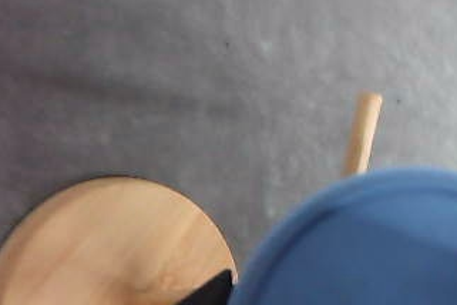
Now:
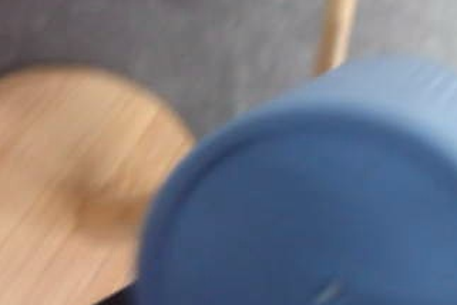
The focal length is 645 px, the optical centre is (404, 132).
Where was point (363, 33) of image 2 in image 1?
[385, 138]
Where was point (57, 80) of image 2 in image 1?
[115, 190]
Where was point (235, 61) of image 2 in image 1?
[268, 168]
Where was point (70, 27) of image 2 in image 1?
[128, 142]
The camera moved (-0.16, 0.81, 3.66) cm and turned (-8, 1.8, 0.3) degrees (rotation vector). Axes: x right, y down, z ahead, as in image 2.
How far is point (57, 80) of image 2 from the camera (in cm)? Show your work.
In image 1: (115, 190)
Lens distortion: small
With the camera's turn undone = (115, 190) rotated by (8, -1.8, -0.3) degrees = (91, 102)
Parallax in x = 91 - 57 = 34 px
Pixels from centre = 91 - 404 = -313 px
Depth = (focal length × move right - pixels from centre × move ahead) / parallax = (645 × (-0.16) - (-313) × 3.66) / 34 = (-103.2 - (-1145.58)) / 34 = 1042.38 / 34 = 30.7 cm
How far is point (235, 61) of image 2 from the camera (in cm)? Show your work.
In image 1: (268, 168)
Lens distortion: small
With the camera's turn undone = (268, 168) rotated by (8, -1.8, -0.3) degrees = (246, 78)
Parallax in y = 78 - 61 = 17 px
Pixels from centre = 78 - 132 = -54 px
Depth = (focal length × move down - pixels from centre × move ahead) / parallax = (645 × 0.81 - (-54) × 3.66) / 17 = (522.45 - (-197.64)) / 17 = 720.09 / 17 = 42.4 cm
